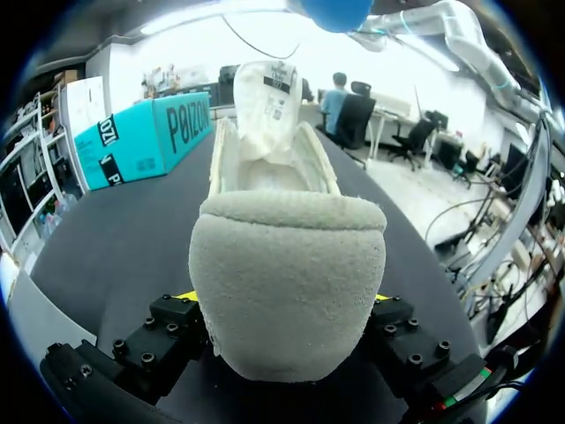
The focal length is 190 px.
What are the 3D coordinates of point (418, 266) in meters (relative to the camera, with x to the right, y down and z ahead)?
(0.144, 0.053, 0.158)

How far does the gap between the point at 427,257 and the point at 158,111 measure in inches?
18.83

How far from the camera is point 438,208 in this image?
5.493 ft

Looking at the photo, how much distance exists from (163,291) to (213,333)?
104mm

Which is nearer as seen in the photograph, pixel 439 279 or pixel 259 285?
pixel 259 285

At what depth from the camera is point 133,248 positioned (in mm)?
165

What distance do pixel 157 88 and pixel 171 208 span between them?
11.396ft

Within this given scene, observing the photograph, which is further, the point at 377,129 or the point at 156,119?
the point at 377,129

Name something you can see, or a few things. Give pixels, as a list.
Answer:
- tongue (269, 98)

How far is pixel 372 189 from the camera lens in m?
0.284

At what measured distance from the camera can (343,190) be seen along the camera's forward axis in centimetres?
27.5

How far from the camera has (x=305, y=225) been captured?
56 mm

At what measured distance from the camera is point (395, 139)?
2598 mm

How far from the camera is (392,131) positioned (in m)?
2.928

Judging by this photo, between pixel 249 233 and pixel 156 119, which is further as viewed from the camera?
pixel 156 119

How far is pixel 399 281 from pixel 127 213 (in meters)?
0.369

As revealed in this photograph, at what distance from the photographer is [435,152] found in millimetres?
2813

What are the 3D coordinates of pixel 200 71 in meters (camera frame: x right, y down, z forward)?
(-1.191, -2.094, 1.853)
